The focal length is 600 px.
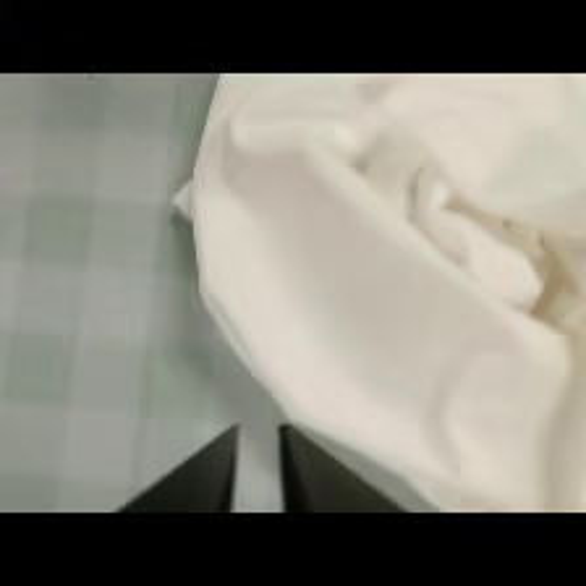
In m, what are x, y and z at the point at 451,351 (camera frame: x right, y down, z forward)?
(0.105, 0.014, 0.321)

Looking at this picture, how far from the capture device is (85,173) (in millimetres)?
366

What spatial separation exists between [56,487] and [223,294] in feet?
0.491

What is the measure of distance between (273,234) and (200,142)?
0.260 feet

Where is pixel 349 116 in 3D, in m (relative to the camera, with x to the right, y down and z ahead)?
(0.053, -0.117, 0.337)

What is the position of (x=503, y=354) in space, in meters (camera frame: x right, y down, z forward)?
(0.132, 0.015, 0.317)

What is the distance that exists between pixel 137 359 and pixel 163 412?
0.114 ft

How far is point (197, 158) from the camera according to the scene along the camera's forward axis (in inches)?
13.60

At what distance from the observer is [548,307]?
0.337 metres

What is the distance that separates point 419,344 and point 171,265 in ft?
0.496

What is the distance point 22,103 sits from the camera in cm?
37.1

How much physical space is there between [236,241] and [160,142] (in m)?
0.086

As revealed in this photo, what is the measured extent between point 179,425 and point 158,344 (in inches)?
1.95

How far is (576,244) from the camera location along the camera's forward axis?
33.3 centimetres

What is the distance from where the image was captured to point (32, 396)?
1.161 feet

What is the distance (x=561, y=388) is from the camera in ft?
1.054

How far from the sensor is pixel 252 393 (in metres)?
0.350

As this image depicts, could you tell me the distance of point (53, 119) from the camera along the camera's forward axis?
0.369 m
